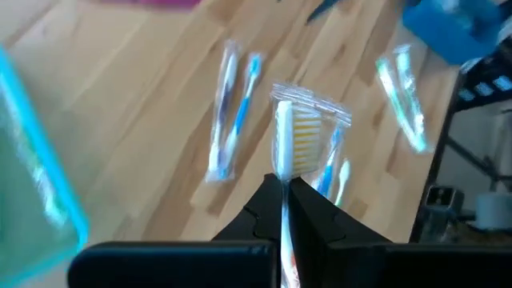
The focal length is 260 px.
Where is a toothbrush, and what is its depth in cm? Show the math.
Location: (253, 72)
Opposite edges: (224, 175), (258, 53)
Size in the image = √((258 − 224)² + (175 − 53)²) = 127 px
True size ≈ 19.4 cm
Depth = focal length × true size / size in the image = 260 × 19.4 / 127 = 39.7 cm
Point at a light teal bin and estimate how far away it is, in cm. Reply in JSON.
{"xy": [43, 221], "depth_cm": 27.5}
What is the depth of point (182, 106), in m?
0.349
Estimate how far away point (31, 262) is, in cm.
26.6
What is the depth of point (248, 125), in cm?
37.7
